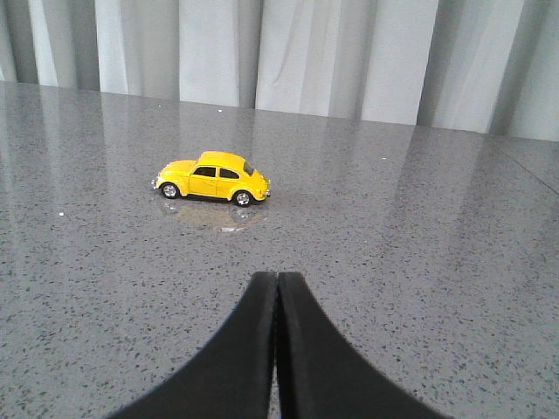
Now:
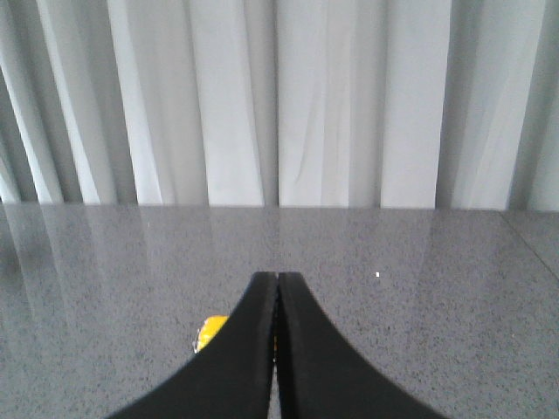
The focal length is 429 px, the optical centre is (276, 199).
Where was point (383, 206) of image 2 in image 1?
[363, 117]
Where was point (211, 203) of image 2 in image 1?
[182, 97]
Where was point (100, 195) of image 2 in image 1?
[59, 77]
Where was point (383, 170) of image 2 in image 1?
[367, 78]
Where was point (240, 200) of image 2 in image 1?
[214, 99]
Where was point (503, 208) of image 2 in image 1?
[484, 131]
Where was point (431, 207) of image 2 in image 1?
[413, 124]
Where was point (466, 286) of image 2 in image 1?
[446, 177]
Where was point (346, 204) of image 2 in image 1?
[326, 112]
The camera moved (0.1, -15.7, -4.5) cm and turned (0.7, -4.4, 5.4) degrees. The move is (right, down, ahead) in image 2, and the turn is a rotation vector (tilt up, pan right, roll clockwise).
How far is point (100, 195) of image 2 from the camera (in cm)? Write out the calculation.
Same point in image 1: (59, 77)
Lens distortion: small
Without the rotation = (59, 77) rotated by (-0.7, 4.4, -5.4) degrees = (90, 105)
Parallax in y = 105 - 195 = -90 px
Pixels from centre = 105 - 199 = -94 px
Depth = (focal length * move down - pixels from centre * move ahead) / parallax = (429 * (-15.7) - (-94) * (-4.5)) / (-90) = (-6735.3 - 423) / (-90) = -7158.3 / (-90) = 79.5 cm
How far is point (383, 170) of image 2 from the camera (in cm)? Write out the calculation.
Same point in image 1: (367, 78)
Lens distortion: small
Without the rotation = (367, 78) rotated by (-0.7, 4.4, -5.4) degrees = (390, 72)
Parallax in y = 72 - 170 = -98 px
Pixels from centre = 72 - 199 = -127 px
Depth = (focal length * move down - pixels from centre * move ahead) / parallax = (429 * (-15.7) - (-127) * (-4.5)) / (-98) = (-6735.3 - 571.5) / (-98) = -7306.8 / (-98) = 74.6 cm
